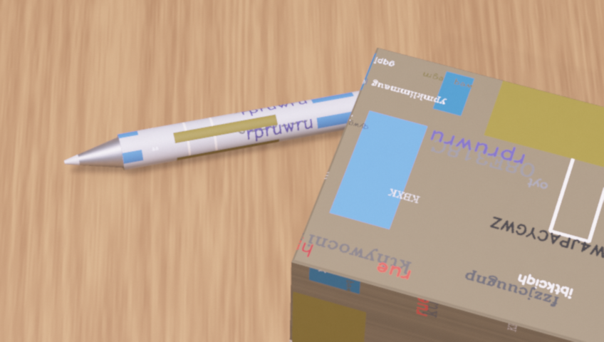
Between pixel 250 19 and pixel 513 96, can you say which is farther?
pixel 250 19

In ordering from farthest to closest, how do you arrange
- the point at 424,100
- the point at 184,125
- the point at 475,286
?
the point at 184,125, the point at 424,100, the point at 475,286

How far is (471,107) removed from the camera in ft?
2.520

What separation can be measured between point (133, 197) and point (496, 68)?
153 millimetres

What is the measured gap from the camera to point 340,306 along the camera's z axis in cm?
74.1

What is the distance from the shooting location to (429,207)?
2.435 ft

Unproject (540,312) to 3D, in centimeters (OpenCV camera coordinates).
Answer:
(7.9, 4.7, 71.8)

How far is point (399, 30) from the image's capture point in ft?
2.842

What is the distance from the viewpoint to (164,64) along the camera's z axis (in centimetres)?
85.4

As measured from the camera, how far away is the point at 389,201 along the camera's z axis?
74.4cm

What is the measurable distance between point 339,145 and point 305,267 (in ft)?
0.169

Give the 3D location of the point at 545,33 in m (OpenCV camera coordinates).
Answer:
(0.097, -0.055, 0.866)

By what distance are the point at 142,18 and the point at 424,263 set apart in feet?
0.645

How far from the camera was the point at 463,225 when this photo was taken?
2.421ft

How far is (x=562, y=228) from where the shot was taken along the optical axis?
29.05 inches

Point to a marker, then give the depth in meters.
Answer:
(221, 133), 0.818 meters

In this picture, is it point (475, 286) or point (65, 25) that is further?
point (65, 25)

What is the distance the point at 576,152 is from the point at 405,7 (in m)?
0.141
